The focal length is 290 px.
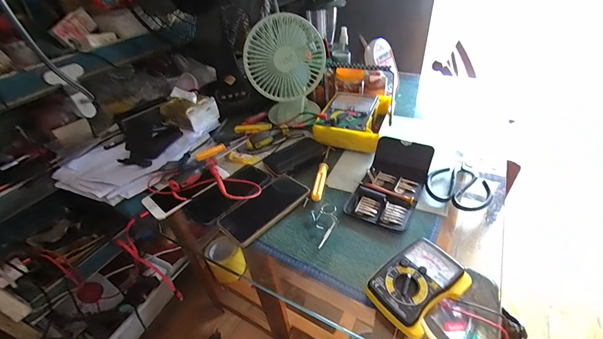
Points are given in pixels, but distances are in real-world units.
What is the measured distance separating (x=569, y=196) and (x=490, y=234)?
1.490 ft

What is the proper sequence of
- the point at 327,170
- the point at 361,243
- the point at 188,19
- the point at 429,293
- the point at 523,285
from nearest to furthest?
the point at 429,293 → the point at 361,243 → the point at 327,170 → the point at 188,19 → the point at 523,285

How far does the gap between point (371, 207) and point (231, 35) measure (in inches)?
23.51

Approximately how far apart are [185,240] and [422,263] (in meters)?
0.778

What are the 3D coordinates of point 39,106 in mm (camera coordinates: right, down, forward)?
(-562, -135, 617)

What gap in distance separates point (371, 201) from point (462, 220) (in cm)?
96.4

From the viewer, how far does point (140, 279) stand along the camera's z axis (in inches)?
37.28

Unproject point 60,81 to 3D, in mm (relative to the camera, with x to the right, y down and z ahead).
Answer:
(-498, -182, 593)

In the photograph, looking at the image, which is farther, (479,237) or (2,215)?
(479,237)

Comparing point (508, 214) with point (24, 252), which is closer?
point (24, 252)

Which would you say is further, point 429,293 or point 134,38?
point 134,38

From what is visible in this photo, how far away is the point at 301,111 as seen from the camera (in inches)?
27.89

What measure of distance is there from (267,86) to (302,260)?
1.223 ft

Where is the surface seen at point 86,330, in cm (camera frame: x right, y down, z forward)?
(-62.1, 46.4, 83.2)

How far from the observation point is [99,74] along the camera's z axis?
2.248ft

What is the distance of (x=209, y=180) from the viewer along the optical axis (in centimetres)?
55.7

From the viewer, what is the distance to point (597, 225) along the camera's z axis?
1.201 m

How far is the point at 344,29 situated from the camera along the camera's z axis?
0.815 meters

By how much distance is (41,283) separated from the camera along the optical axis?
707 millimetres

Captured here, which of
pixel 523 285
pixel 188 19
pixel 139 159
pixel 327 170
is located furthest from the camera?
pixel 523 285

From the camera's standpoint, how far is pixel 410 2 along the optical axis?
1109mm

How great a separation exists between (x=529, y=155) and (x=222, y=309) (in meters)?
1.637

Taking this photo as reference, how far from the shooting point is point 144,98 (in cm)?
83.0
